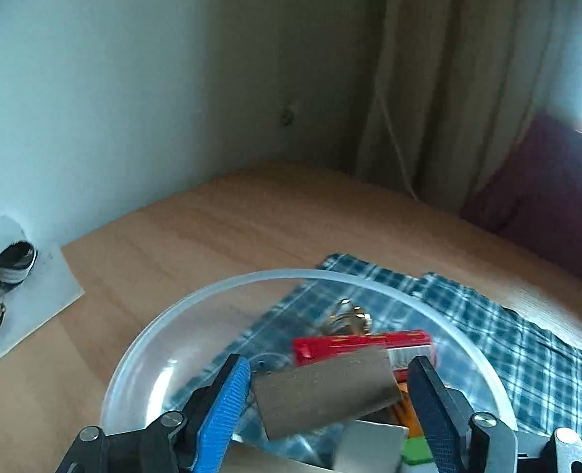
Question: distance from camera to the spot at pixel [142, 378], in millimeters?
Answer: 137

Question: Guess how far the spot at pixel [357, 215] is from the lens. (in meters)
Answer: 0.394

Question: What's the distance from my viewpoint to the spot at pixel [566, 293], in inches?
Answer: 11.0

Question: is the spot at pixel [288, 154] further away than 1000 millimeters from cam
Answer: No

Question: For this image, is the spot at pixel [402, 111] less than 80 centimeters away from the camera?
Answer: Yes

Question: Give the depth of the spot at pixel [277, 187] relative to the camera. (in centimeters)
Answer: 45.7

